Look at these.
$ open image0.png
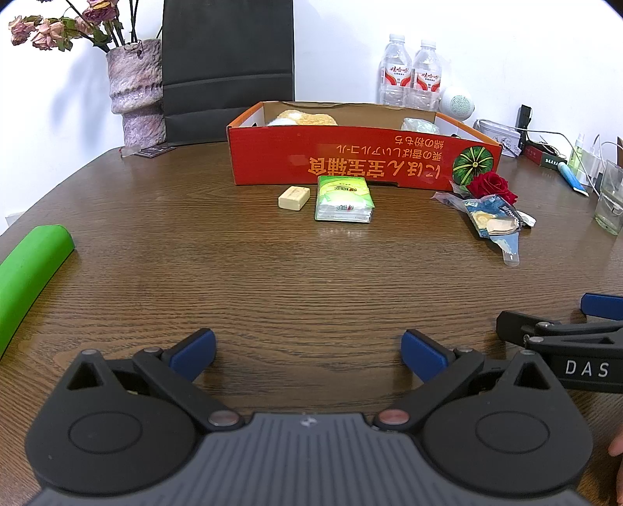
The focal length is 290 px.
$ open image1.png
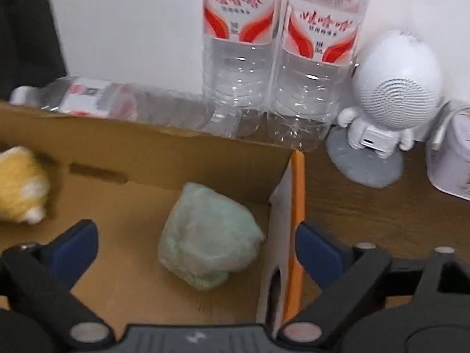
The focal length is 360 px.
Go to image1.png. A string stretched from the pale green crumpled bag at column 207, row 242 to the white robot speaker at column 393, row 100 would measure 17.5 centimetres.
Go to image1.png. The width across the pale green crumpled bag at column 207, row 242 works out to 6.3 centimetres.
